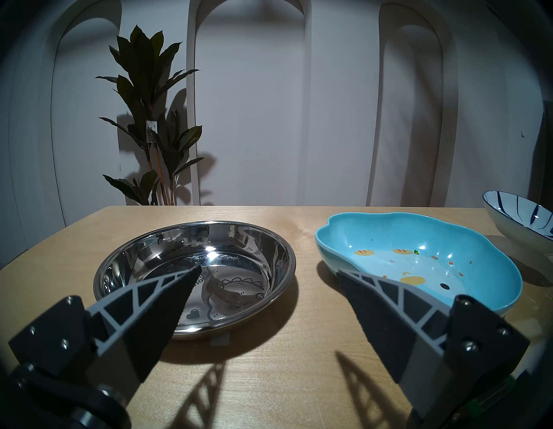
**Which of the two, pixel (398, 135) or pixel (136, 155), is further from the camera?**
pixel (398, 135)

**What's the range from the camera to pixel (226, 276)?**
approximately 0.24m

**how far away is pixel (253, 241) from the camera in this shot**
approximately 0.27m

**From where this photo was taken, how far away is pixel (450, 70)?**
approximately 1.43m

